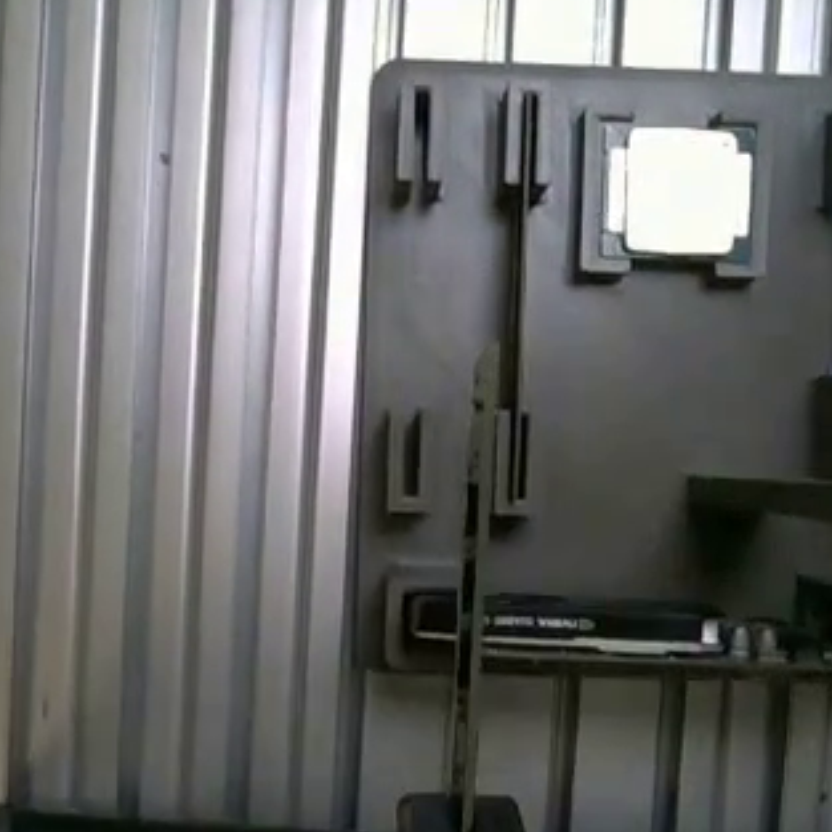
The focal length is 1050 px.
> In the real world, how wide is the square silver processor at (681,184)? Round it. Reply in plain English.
The square silver processor at (681,184) is approximately 5 cm in width.
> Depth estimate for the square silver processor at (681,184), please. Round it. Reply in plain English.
The distance between the lens and the square silver processor at (681,184) is 35 cm.
